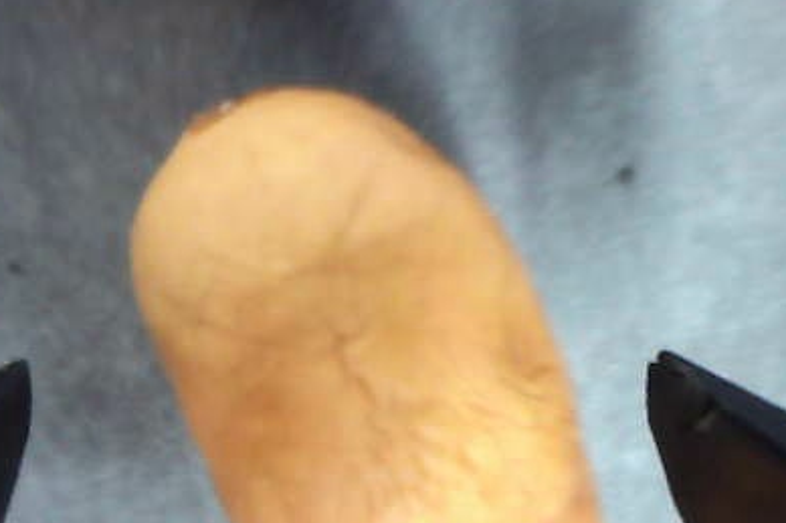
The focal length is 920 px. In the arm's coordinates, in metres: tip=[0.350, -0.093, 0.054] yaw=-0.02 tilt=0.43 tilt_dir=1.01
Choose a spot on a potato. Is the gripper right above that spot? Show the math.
Potato: at (364, 372)
Spot straight below the gripper: (342, 386)
Offset right in the picture ≈ 0.000 m
Offset up in the picture ≈ 0.004 m
Picture right, in the arm's axes = (cos(yaw), sin(yaw)) = (cos(-0.02), sin(-0.02)) = (1.000, -0.020)
Picture up, in the arm's axes = (-sin(yaw), cos(yaw)) = (0.020, 1.000)
Move = offset right * picture right + offset up * picture up = 0.000 * (1.000, -0.020) + 0.004 * (0.020, 1.000) = (0.000, 0.004) m
Target = tip + move = (0.350, -0.093) + (0.000, 0.004) = (0.350, -0.089) m
Distance to move = sqrt(0.000^2 + 0.004^2) = 0.004 m
Lined up (within 0.02 m)? 0.004 < 0.02, so yes
